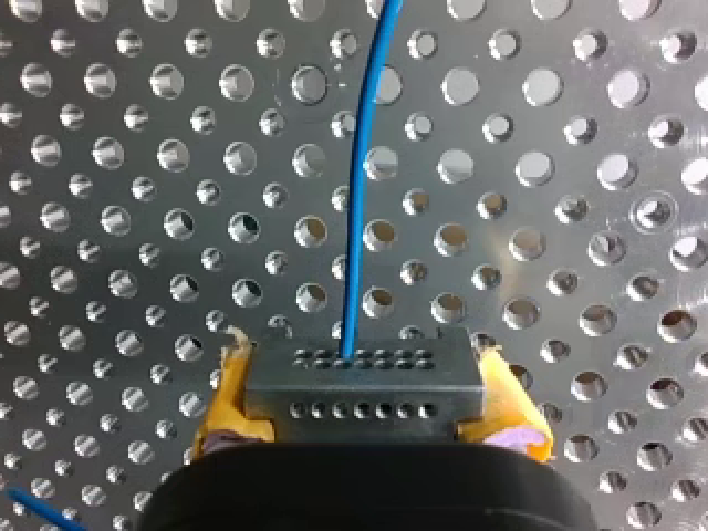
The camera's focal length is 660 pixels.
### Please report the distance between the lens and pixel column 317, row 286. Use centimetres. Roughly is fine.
approximately 20 centimetres

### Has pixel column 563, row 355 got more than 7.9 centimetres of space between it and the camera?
yes

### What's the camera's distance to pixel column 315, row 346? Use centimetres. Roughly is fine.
approximately 14 centimetres

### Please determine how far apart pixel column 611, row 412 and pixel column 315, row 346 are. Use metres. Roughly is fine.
approximately 0.10 metres

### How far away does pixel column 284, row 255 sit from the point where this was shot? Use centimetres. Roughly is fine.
approximately 19 centimetres

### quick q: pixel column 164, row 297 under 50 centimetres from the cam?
yes

